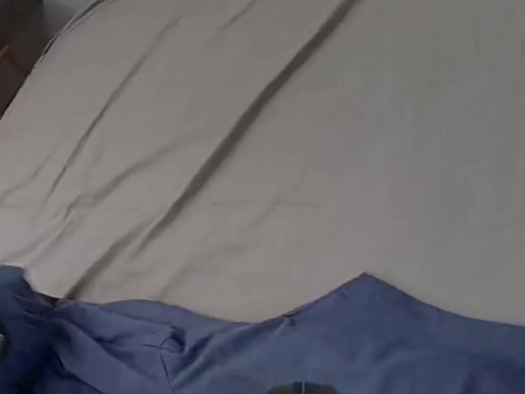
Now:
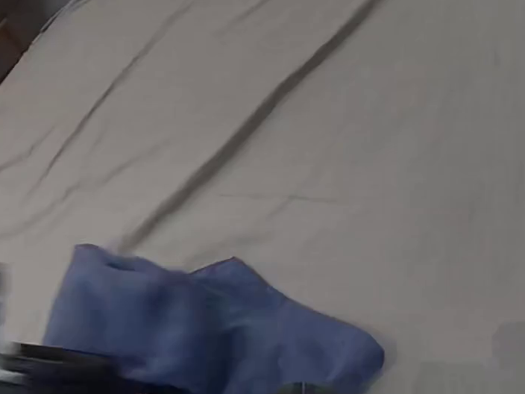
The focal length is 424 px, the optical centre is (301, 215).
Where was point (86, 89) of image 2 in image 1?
[85, 107]
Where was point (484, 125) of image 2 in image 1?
[468, 112]
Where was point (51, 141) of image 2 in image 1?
[54, 161]
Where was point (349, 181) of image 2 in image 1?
[334, 181]
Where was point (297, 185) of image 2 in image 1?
[284, 188]
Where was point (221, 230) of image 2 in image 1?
[212, 239]
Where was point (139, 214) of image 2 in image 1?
[135, 228]
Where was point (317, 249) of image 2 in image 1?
[303, 252]
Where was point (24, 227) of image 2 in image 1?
[31, 248]
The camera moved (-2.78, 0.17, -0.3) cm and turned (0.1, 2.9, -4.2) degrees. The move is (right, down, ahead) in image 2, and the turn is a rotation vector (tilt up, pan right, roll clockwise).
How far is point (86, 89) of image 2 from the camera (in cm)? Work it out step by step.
In image 1: (85, 107)
Lens distortion: too large to triangulate
Estimated depth ≈ 66.2 cm
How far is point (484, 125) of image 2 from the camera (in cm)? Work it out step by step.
In image 1: (468, 112)
Lens distortion: too large to triangulate
Estimated depth ≈ 31.7 cm
